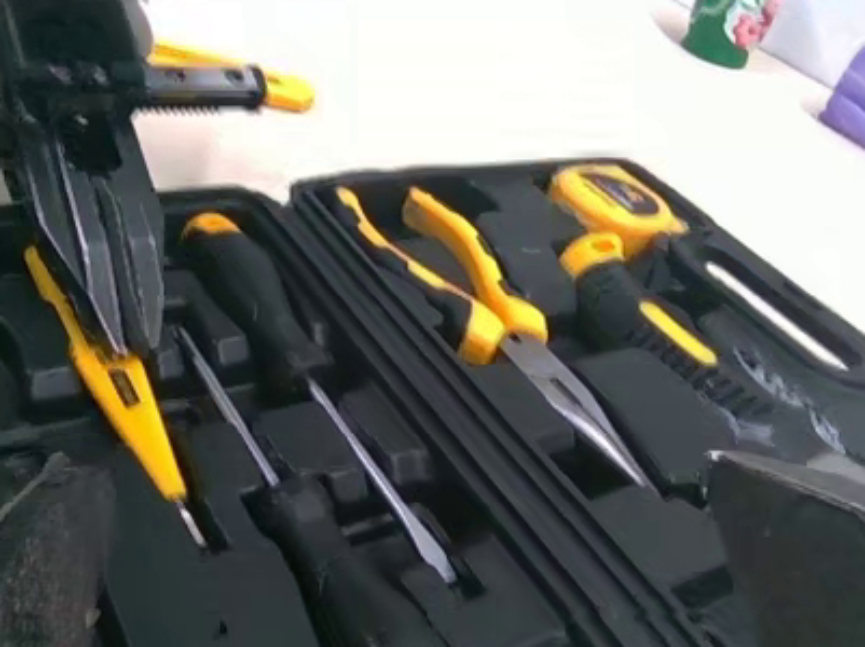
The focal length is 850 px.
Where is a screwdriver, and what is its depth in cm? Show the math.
Pixel: (115, 378)
Edges: (100, 406), (147, 379)
Size in pixels = √((147 − 100)² + (406 − 379)²) = 54 px
Real size ≈ 1.5 cm
Distance from the camera = focal length × real size ÷ size in pixels = 850 × 1.5 ÷ 54 = 23.6 cm
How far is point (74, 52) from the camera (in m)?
0.23
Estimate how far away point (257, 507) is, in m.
0.21
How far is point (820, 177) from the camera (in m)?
0.53
